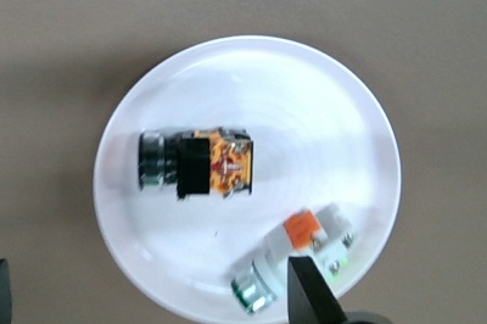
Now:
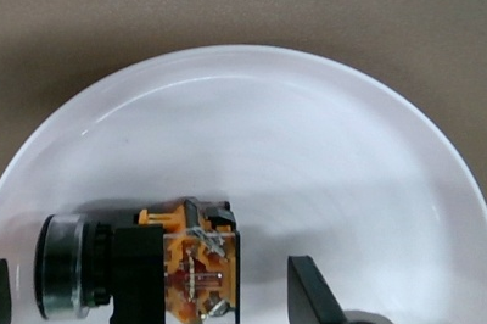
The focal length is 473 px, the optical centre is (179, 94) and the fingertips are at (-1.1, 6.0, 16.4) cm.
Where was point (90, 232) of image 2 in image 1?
[167, 141]
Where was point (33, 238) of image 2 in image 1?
[129, 148]
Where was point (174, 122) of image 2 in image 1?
[214, 80]
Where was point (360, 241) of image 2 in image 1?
[323, 156]
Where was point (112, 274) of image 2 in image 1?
[181, 163]
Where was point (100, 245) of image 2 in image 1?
[173, 148]
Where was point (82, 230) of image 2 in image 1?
[163, 140]
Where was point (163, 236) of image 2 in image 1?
[209, 143]
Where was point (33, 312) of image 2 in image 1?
[134, 186]
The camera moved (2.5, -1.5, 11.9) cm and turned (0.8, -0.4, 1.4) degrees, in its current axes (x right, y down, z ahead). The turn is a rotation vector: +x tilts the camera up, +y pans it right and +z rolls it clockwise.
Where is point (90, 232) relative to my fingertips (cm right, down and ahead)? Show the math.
Match in image 1: (167, 141)
Lens distortion: small
With the camera's turn undone = (167, 141) rotated by (-0.8, 0.4, -1.4) degrees = (172, 148)
Shift in y = 148 - 232 = -84 px
Pixels from centre = 148 - 94 = 54 px
Depth = (focal length · move down - pixels from centre · move ahead) / shift = (473 · (-1.5) - 54 · 11.9) / (-84) = (-709.5 - 642.6) / (-84) = -1352.1 / (-84) = 16.1 cm
Right of the camera = (x - centre x) · depth / focal length = (90 - 179) · 16.1 / 473 = -3.0 cm
Down from the camera = (y - centre y) · depth / focal length = (232 - 94) · 16.1 / 473 = 4.7 cm
From the fingertips = (right, down, depth) - fingertips = (-3.0, 4.7, 16.1) - (-1.1, 6.0, 16.4) = (-1.9, -1.3, -0.3) cm
Is that point where the fingertips would close? maybe
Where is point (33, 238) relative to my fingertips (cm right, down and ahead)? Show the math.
Match in image 1: (129, 148)
Lens distortion: small
With the camera's turn undone = (129, 148) rotated by (-0.8, 0.4, -1.4) degrees = (134, 156)
Shift in x = 134 - 33 = 101 px
Pixels from centre = 134 - 179 = -45 px
Depth = (focal length · move right - pixels from centre · move ahead) / shift = (473 · 2.5 - (-45) · 11.9) / 101 = (1182.5 - (-535.5)) / 101 = 1718 / 101 = 17.0 cm
Right of the camera = (x - centre x) · depth / focal length = (33 - 179) · 17.0 / 473 = -5.2 cm
Down from the camera = (y - centre y) · depth / focal length = (238 - 94) · 17.0 / 473 = 5.2 cm
From the fingertips = (right, down, depth) - fingertips = (-5.2, 5.2, 17.0) - (-1.1, 6.0, 16.4) = (-4.1, -0.8, 0.6) cm
Is that point where the fingertips would close? maybe
